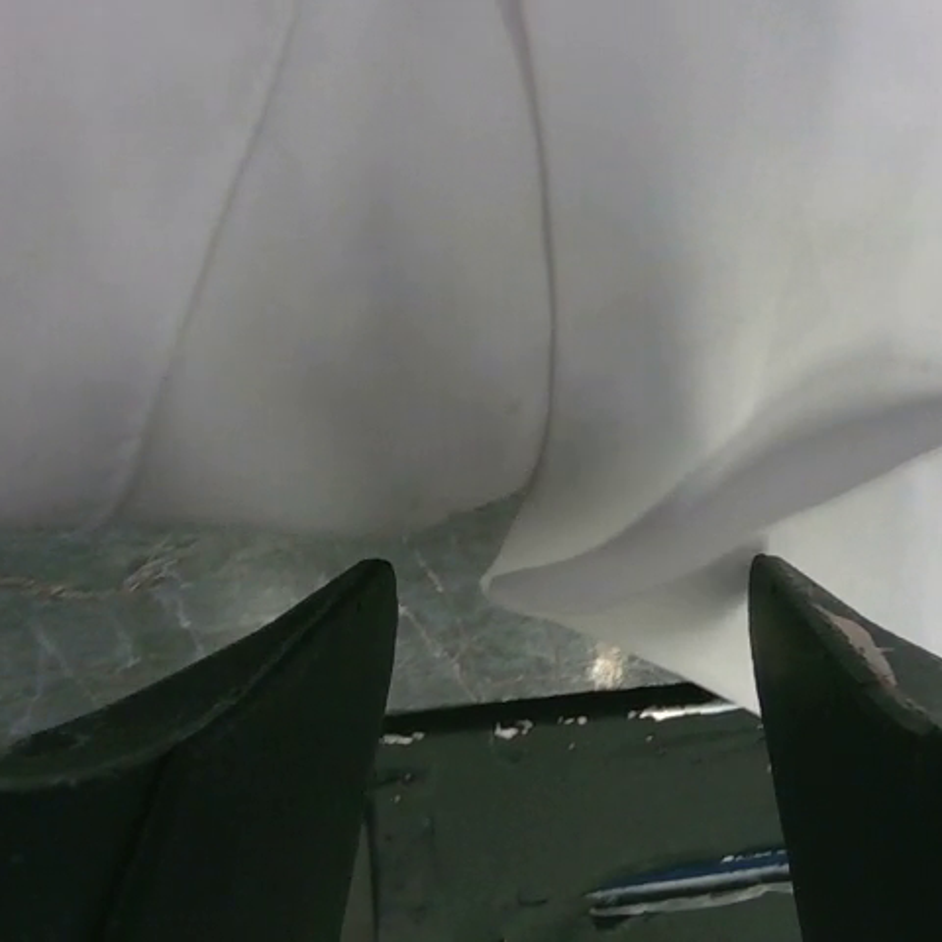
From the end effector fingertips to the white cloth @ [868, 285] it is 82 mm.
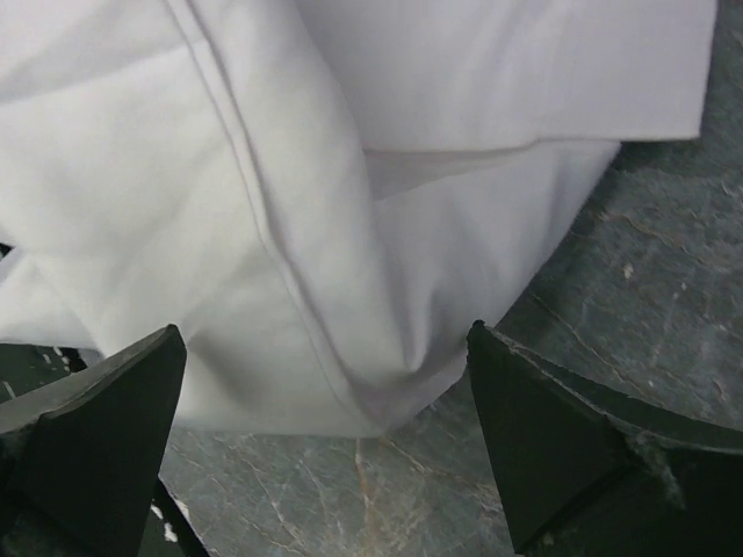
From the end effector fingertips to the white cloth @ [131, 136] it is 80 mm.
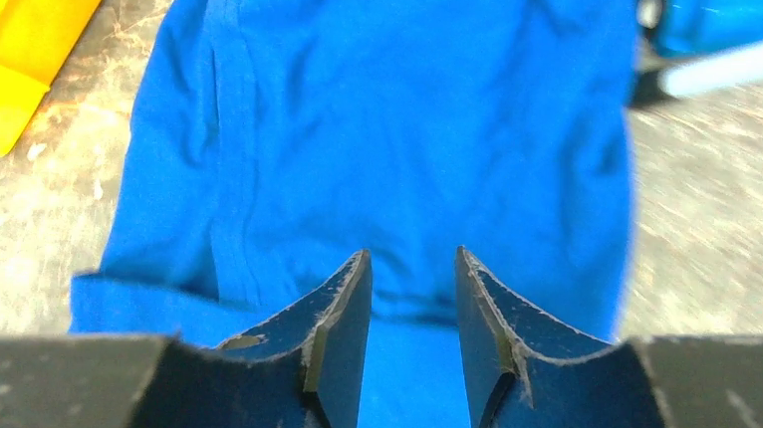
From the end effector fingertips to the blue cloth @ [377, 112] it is 100 mm.
